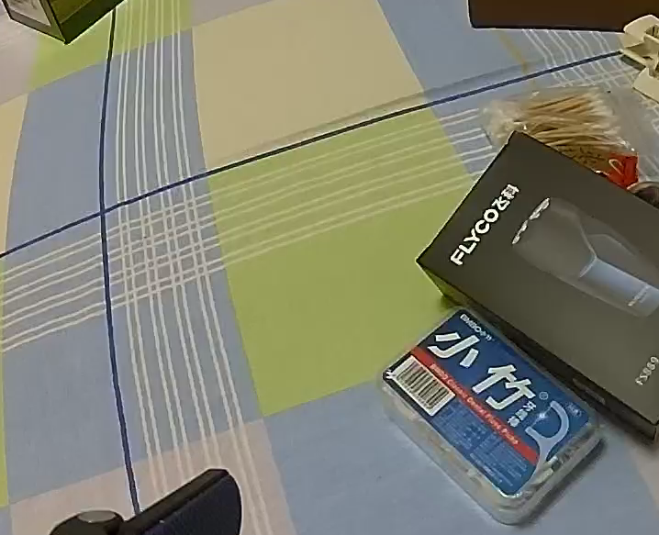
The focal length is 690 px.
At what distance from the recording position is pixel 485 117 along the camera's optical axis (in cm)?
40.8

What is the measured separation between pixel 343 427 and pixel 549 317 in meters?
0.11

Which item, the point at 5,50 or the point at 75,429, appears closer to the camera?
the point at 75,429

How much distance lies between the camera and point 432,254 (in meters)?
0.30

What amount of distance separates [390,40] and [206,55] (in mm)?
139

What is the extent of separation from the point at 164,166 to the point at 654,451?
334 mm

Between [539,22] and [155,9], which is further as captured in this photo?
[155,9]

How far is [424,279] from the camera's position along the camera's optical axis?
347 millimetres

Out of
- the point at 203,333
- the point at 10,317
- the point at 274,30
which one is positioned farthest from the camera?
the point at 274,30

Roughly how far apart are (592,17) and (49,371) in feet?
1.36

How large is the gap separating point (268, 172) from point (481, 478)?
0.767 ft

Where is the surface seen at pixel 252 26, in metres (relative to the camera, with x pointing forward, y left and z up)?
(0.510, 0.065, 0.187)

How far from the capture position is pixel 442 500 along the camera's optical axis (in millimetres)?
276

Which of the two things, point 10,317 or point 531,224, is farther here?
point 10,317

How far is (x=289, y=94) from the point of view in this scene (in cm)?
45.3

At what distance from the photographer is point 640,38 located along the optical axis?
0.40 m

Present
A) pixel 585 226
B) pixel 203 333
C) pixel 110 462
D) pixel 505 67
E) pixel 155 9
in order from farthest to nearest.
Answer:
pixel 155 9 → pixel 505 67 → pixel 203 333 → pixel 110 462 → pixel 585 226

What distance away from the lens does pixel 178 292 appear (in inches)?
14.75

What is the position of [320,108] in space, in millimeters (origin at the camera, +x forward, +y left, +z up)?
(439, 8, 103)

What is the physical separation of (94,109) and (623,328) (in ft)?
1.33

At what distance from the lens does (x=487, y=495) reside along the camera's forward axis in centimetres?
25.6

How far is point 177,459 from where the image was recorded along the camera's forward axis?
12.36 inches

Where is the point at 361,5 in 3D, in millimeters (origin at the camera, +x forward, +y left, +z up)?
(502, -18, 202)
